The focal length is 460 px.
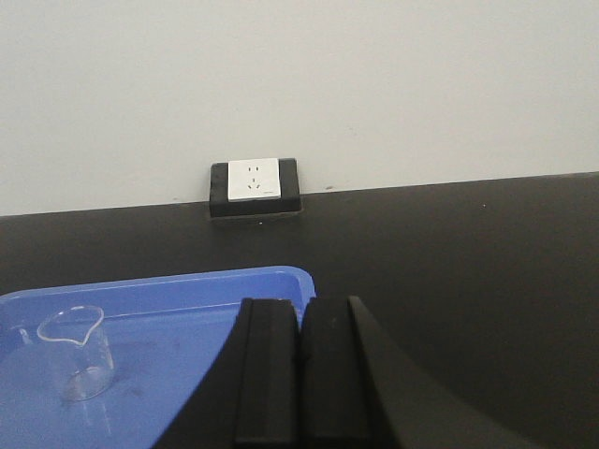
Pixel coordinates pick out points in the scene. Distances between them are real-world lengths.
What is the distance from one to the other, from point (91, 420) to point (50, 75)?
59.6 cm

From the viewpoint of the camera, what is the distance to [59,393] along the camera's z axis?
379mm

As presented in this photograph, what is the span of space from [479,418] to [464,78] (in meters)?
0.789

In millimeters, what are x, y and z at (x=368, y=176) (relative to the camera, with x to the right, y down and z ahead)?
(124, -58, 827)

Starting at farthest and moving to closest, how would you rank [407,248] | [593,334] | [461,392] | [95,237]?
1. [95,237]
2. [407,248]
3. [593,334]
4. [461,392]

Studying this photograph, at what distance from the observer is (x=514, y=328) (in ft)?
1.403

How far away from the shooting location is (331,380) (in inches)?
3.39

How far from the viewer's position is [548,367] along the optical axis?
37.8 centimetres

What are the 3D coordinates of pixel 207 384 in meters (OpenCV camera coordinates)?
(-0.016, 0.031, 0.083)

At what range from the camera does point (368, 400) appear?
8.0 cm

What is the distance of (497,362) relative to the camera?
38.6 cm

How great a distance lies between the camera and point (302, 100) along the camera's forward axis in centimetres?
77.7

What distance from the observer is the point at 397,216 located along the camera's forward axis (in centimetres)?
69.7

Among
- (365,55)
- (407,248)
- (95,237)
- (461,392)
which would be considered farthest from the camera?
(365,55)

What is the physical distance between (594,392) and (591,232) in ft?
1.051

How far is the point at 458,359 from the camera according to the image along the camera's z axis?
0.392m

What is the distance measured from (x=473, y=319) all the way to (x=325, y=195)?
407mm

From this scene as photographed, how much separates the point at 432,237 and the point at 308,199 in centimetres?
24.5

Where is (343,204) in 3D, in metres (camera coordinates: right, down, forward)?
(0.073, -0.007, 0.764)

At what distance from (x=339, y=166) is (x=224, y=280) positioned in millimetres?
396

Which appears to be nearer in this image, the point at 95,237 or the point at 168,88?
the point at 95,237

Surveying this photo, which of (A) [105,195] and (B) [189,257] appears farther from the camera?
(A) [105,195]

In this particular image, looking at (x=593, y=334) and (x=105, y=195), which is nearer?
(x=593, y=334)
